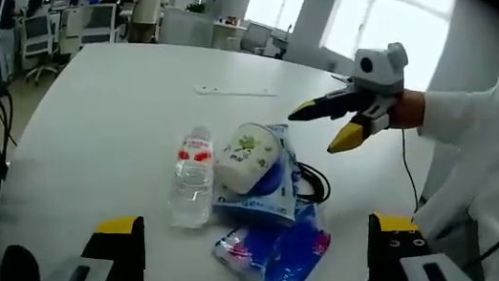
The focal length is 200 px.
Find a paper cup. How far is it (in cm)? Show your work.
Location: (253, 150)
Opposite edges: (229, 187), (267, 129)
Span in the image = √((267 - 229)² + (187 - 129)²) = 69 px
Real span ≈ 9.3 cm
Depth = focal length × real span / span in the image = 200 × 9.3 / 69 = 27.0 cm
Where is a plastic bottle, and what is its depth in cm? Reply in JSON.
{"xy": [191, 188], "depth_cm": 21.0}
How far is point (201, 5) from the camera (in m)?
3.095
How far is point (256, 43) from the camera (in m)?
3.071
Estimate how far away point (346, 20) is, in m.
2.408
